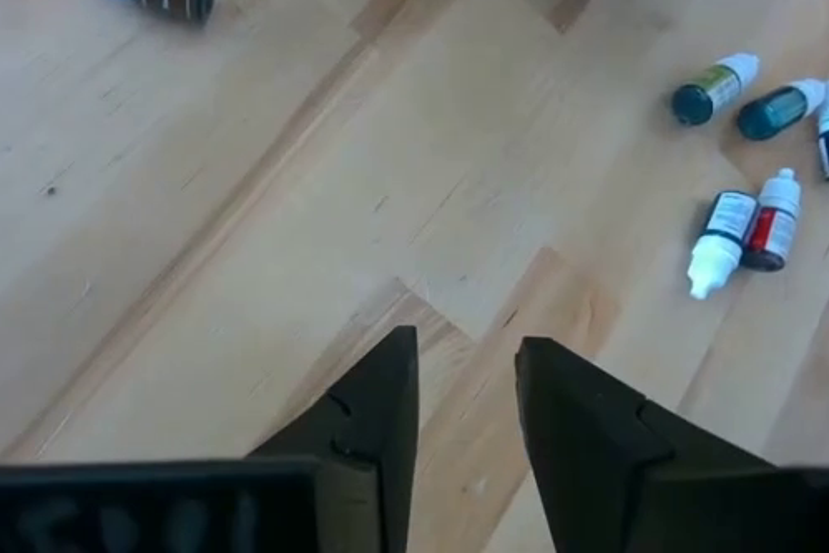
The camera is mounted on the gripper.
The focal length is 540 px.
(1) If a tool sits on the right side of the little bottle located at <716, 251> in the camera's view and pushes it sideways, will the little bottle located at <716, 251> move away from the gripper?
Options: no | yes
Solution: no
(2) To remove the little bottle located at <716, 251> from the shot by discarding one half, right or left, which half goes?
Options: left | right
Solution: right
